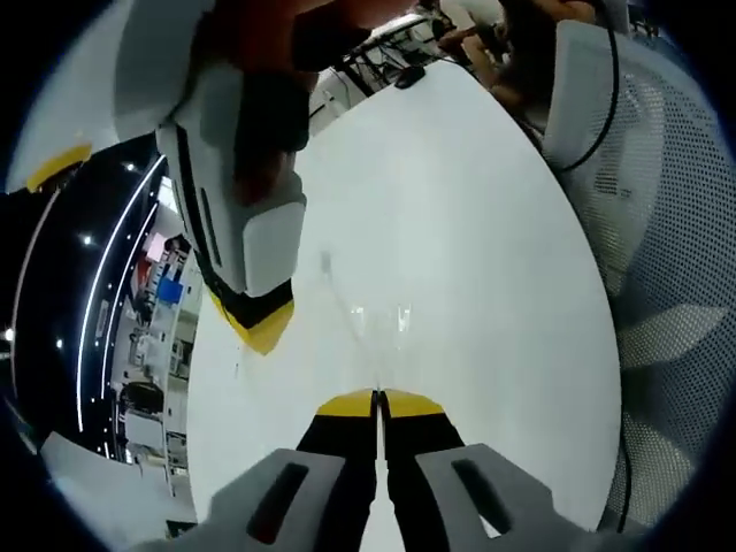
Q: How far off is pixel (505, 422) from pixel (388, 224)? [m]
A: 0.267 metres
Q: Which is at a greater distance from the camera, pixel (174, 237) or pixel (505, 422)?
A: pixel (174, 237)
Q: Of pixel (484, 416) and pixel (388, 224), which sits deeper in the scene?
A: pixel (388, 224)
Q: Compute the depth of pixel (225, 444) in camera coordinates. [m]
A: 0.394 metres
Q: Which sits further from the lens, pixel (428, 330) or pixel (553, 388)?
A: pixel (428, 330)
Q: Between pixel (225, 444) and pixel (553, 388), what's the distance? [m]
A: 0.635 metres
